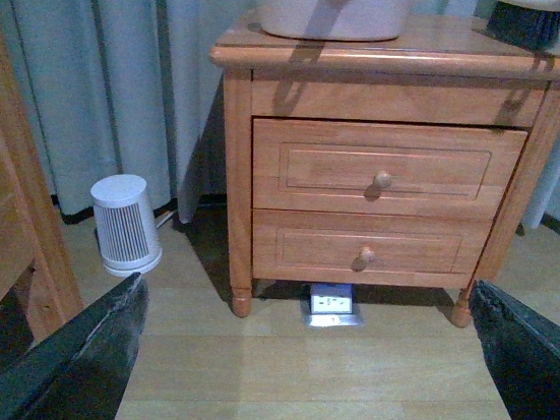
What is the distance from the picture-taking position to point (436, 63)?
49.6 centimetres

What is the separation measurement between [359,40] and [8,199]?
19.04 inches

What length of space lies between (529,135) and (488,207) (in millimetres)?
121

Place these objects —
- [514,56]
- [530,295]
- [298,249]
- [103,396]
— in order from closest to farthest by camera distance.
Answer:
[103,396] < [514,56] < [298,249] < [530,295]

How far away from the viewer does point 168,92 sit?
0.869 meters

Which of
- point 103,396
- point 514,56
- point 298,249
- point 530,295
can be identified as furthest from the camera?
point 530,295

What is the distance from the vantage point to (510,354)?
8.6 centimetres

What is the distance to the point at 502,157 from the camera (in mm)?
587

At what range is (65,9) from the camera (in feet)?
2.499

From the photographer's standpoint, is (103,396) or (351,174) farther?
(351,174)

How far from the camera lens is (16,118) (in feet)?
1.521

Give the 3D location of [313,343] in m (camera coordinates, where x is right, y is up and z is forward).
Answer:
(0.061, -0.244, 0.745)

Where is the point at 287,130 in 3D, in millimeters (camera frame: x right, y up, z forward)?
(10, 112, 573)

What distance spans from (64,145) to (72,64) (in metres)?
0.167

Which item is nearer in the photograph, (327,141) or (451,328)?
(327,141)

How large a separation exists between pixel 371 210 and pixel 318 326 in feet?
0.890

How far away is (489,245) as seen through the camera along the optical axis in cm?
65.9

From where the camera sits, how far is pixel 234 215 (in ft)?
2.122

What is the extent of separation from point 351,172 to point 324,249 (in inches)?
5.82

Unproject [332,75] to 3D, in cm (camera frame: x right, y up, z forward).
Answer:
(6.8, 17.4, 52.5)

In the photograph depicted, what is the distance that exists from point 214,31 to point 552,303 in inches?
35.09

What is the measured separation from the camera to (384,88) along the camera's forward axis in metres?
0.532

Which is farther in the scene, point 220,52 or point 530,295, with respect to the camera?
point 530,295
